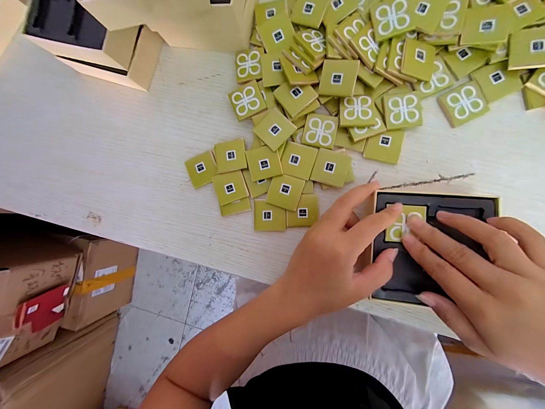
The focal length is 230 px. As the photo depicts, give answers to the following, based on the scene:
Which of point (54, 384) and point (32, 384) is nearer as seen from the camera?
point (32, 384)

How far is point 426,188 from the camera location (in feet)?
0.795

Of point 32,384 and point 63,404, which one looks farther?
point 63,404

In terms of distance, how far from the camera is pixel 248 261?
0.270m

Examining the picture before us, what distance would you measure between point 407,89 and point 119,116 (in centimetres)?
34.7

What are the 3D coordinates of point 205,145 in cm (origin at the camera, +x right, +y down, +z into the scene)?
(-8.3, -7.3, 28.6)

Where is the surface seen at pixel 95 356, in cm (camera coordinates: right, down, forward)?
(-73.6, 63.3, 96.0)

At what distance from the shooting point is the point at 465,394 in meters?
0.554

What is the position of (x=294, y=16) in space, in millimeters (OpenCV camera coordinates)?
(24, -207, 255)

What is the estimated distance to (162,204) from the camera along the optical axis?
28.9cm

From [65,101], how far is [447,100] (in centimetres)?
47.2

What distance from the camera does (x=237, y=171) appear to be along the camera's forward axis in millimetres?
266

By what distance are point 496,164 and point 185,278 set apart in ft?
3.551

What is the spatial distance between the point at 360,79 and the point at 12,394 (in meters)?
1.178

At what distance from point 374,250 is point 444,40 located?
8.75 inches

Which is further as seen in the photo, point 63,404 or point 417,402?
point 63,404

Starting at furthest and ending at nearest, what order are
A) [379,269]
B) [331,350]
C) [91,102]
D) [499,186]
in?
[331,350] > [91,102] > [499,186] > [379,269]

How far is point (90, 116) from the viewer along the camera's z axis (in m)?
0.308

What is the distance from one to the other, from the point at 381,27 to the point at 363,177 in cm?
14.9

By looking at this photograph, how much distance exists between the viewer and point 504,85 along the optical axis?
0.758ft

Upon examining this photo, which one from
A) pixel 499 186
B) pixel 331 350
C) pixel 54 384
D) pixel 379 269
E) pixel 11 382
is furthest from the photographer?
pixel 54 384

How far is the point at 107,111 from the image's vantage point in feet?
1.002

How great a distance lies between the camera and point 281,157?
0.257 m
